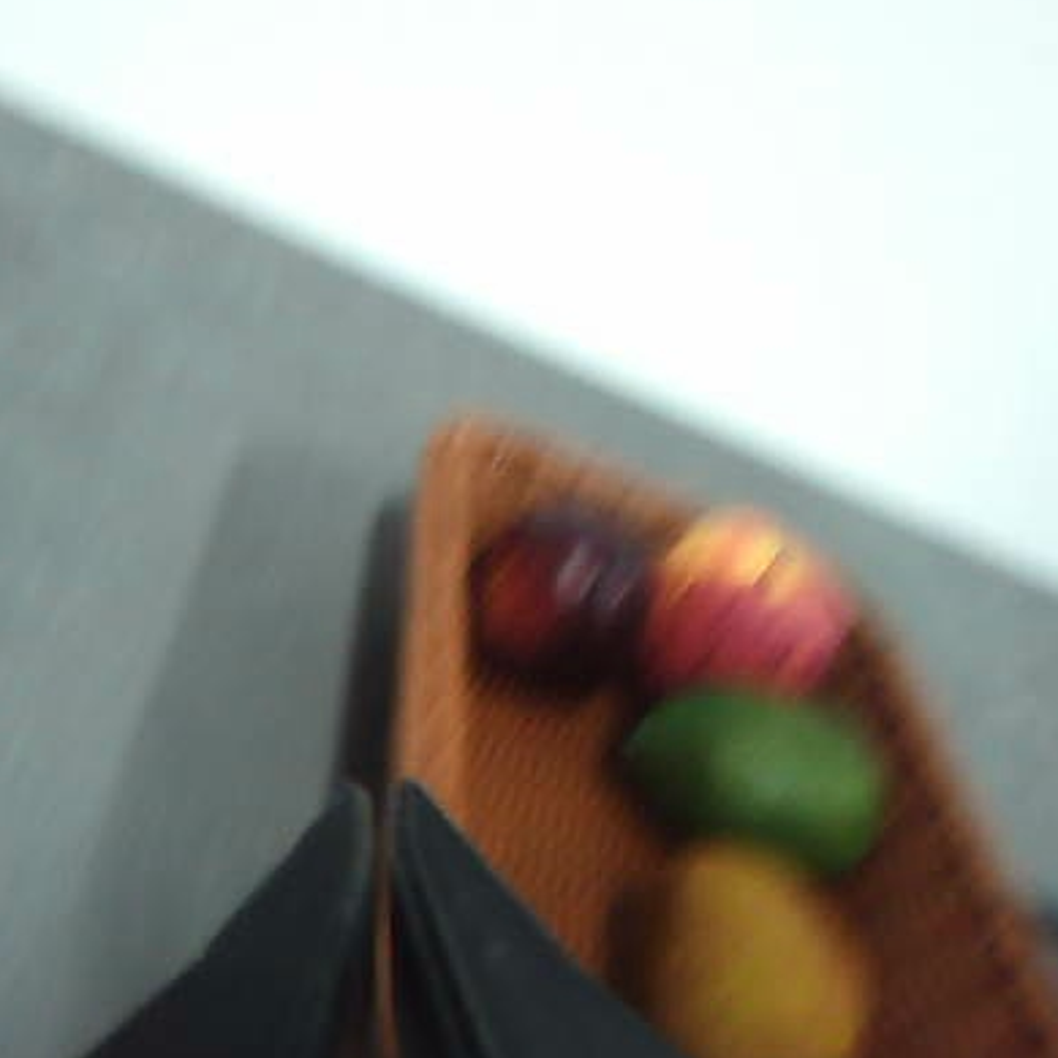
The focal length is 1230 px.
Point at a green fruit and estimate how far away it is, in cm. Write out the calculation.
Location: (738, 765)
Endpoints: (631, 732), (883, 809)
Apparent size = sqrt((883 - 631)^2 + (809 - 732)^2) = 264 px
Actual size ≈ 7.8 cm
Depth = focal length * actual size / apparent size = 1230 * 7.8 / 264 = 36.3 cm
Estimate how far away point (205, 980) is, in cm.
8.5
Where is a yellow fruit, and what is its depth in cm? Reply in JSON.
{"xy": [757, 983], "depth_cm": 29.7}
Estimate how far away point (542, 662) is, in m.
0.407
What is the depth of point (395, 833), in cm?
11.5
